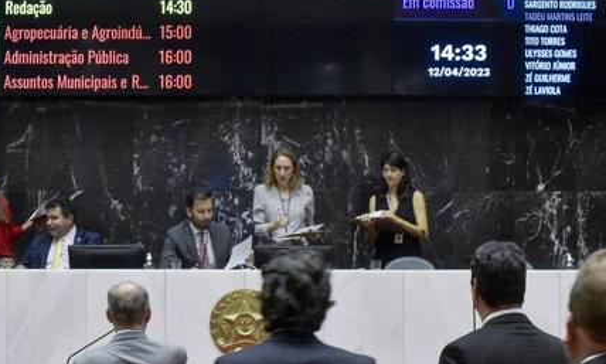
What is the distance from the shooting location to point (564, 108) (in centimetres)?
1248

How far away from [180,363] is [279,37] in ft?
19.6

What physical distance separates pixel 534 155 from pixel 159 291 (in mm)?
4674

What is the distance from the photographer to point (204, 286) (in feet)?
29.2

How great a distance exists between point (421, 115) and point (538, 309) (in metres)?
3.70

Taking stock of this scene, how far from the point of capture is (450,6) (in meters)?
11.8

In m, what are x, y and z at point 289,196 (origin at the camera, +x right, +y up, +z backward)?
(-0.11, -0.11, -11.46)

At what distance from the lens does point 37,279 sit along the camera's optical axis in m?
9.00

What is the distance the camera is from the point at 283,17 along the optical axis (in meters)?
11.8

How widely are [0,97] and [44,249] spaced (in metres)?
1.35

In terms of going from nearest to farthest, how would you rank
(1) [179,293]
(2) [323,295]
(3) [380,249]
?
(2) [323,295] < (1) [179,293] < (3) [380,249]

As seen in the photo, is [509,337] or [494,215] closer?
[509,337]

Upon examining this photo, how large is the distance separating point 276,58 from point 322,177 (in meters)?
1.16

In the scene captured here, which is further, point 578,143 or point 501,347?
point 578,143

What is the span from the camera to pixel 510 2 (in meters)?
11.8

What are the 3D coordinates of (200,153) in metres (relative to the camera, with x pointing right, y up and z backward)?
(-0.88, 0.24, -12.37)

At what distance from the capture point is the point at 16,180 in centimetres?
1235

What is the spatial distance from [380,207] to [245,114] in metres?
1.51

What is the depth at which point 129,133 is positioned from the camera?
487 inches

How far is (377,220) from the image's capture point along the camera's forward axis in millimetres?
11090

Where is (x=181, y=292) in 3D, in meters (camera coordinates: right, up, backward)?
(-0.75, -0.69, -8.91)

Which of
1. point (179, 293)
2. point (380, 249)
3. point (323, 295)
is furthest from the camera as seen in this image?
point (380, 249)

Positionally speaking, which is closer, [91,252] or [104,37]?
[91,252]
